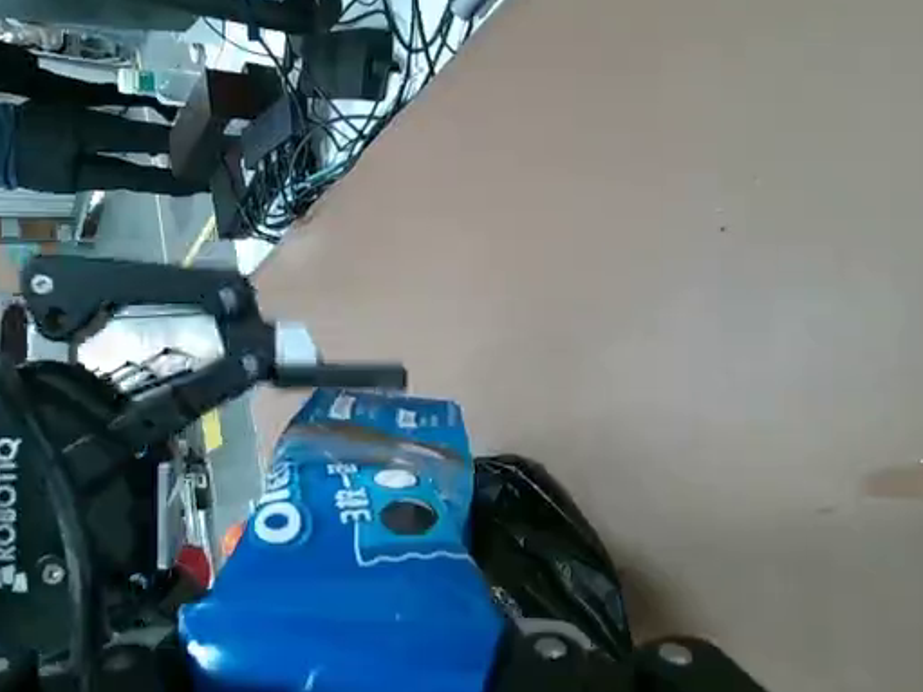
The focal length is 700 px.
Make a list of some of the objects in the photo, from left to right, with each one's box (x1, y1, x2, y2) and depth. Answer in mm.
1. black power adapter: [298, 27, 397, 101]; 881 mm
2. black plastic bag: [470, 455, 632, 659]; 566 mm

